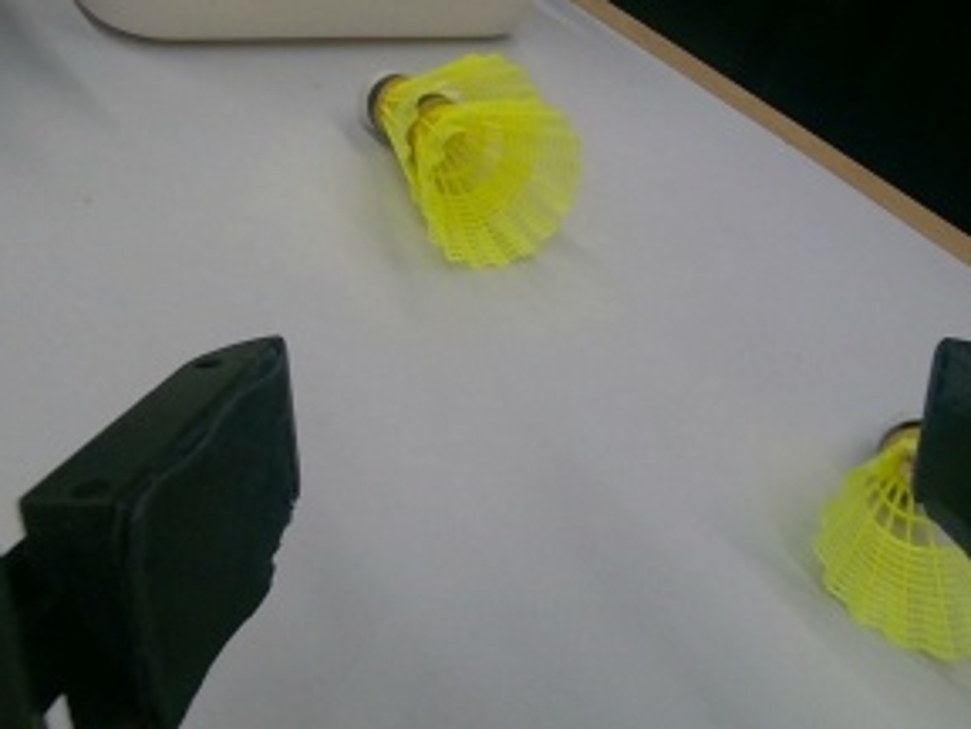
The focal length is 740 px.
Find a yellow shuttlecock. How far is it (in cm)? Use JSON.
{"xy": [487, 146], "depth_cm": 29.4}
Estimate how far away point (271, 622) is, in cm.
16.3
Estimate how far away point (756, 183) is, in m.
0.404
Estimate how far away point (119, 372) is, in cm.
19.7
